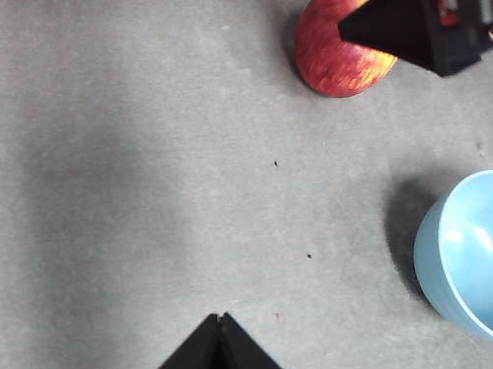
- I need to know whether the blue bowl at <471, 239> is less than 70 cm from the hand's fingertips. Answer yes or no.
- yes
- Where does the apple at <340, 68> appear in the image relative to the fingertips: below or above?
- above
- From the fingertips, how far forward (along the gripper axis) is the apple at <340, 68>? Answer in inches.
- about 9.0 in
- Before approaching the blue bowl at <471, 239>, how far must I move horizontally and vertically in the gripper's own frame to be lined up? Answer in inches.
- right by 7.9 in, then down by 2.2 in
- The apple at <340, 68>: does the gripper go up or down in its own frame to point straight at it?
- up
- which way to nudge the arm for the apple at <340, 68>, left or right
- right
